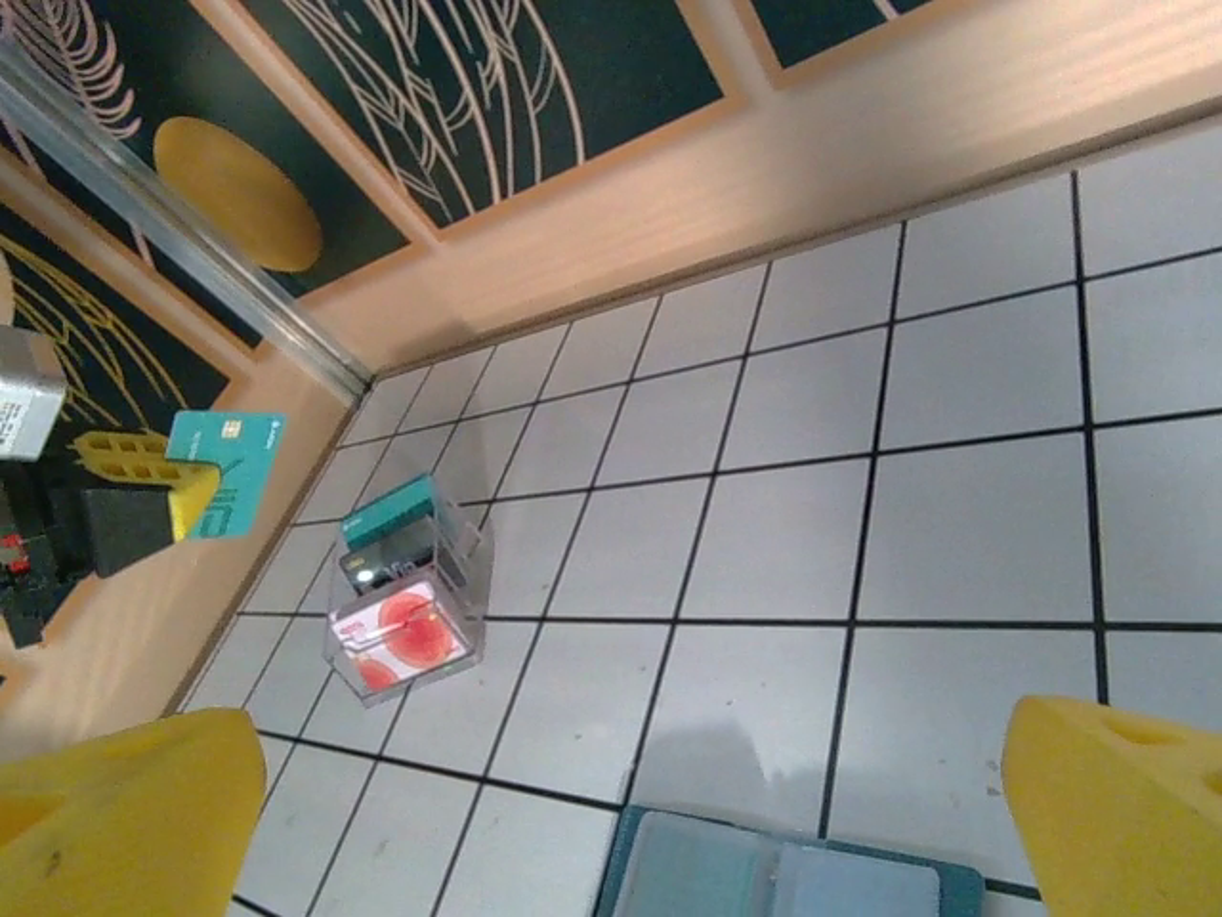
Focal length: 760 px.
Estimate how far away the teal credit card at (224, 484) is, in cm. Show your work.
Real span ~ 6.6 cm
Opposite edges: (223, 536), (227, 412)
Span in pixels = sqrt((227 - 223)**2 + (536 - 412)**2) = 124 px
Distance = focal length * real span / span in pixels = 760 * 6.6 / 124 = 40.5 cm
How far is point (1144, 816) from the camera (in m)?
0.069
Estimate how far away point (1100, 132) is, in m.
0.458
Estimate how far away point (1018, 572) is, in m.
0.323
